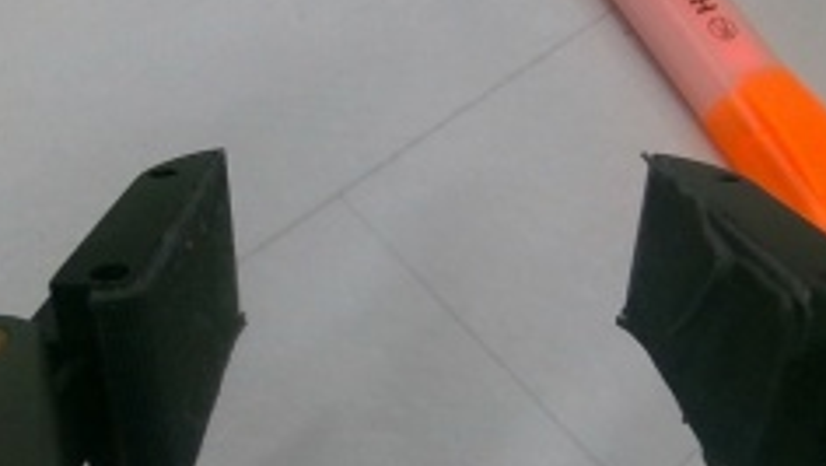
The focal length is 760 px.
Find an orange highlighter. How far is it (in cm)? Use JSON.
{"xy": [778, 134], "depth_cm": 17.5}
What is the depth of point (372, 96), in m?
0.189
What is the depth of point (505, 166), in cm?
18.2
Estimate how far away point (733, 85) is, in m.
0.181
